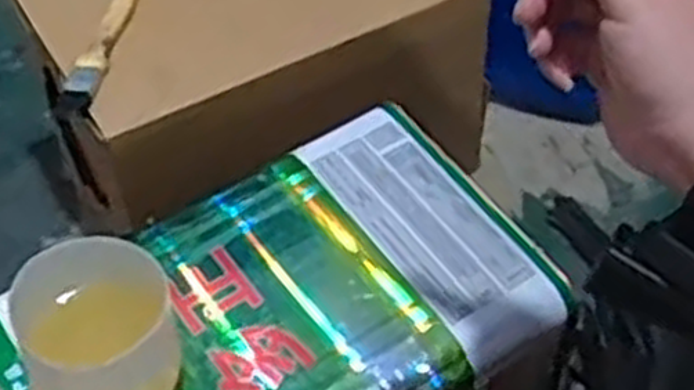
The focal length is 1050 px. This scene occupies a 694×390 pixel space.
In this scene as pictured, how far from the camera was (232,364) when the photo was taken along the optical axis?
65.9cm

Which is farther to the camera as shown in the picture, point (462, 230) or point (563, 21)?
point (462, 230)

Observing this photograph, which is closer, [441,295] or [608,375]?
[441,295]

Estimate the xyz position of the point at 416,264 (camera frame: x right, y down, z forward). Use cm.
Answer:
(4.7, 4.7, 70.9)

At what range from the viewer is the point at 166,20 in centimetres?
84.8

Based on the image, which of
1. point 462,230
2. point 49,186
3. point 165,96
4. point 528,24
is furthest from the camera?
point 49,186

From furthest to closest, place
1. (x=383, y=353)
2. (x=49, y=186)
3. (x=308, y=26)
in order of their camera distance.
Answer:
(x=49, y=186), (x=308, y=26), (x=383, y=353)

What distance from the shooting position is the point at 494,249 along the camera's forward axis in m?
0.72

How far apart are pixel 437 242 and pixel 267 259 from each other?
118 millimetres

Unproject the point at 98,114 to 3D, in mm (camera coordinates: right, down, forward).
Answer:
(-184, -60, 789)

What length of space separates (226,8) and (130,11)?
9.5cm

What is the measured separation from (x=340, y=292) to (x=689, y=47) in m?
0.33

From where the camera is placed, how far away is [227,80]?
2.850ft

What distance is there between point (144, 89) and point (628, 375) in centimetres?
42.1

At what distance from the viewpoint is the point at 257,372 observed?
65.5 centimetres

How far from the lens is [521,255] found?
2.352 feet

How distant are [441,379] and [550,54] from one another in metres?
0.27

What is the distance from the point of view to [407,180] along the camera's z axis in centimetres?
75.8

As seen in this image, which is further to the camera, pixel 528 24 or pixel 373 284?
pixel 373 284

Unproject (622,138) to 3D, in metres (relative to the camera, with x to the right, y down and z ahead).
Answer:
(0.120, -0.024, 0.450)

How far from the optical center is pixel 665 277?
43.0 centimetres

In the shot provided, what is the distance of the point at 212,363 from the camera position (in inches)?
25.98

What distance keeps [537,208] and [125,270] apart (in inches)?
21.89
